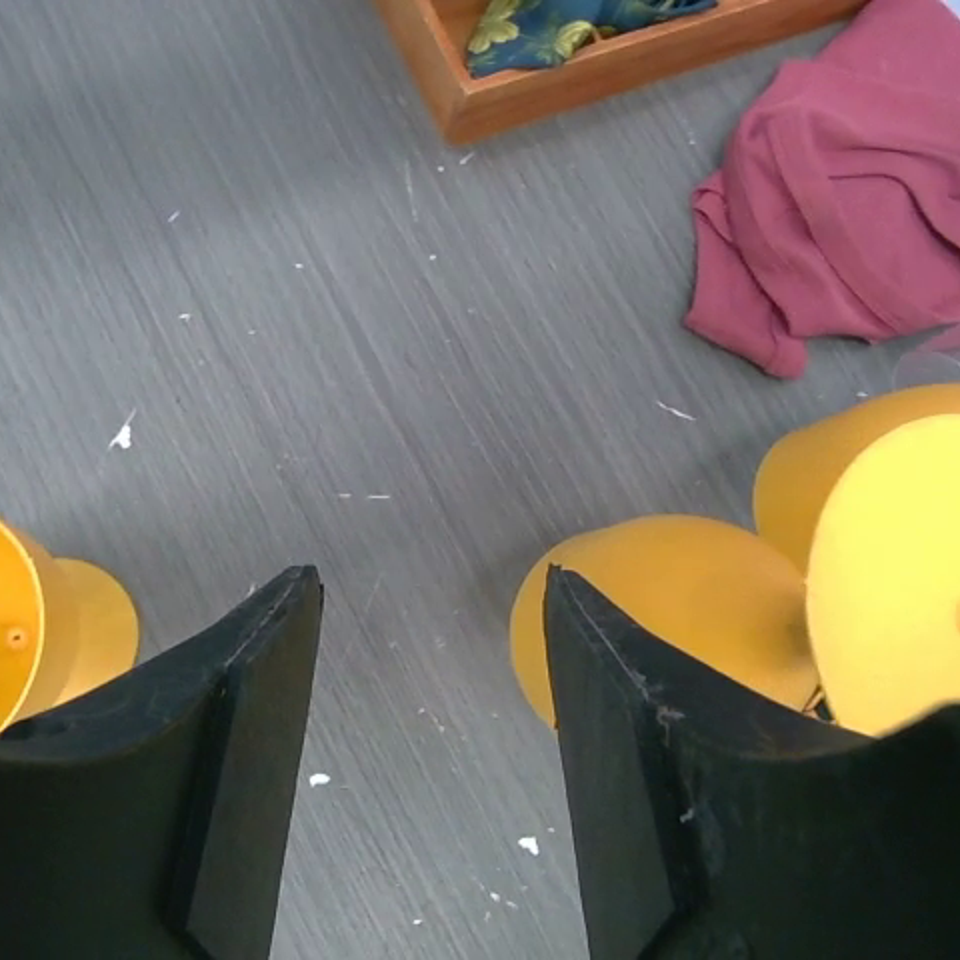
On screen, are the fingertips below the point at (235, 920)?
No.
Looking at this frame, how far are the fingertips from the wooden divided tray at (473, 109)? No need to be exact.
Roughly 14in.
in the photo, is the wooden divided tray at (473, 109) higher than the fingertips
Yes.
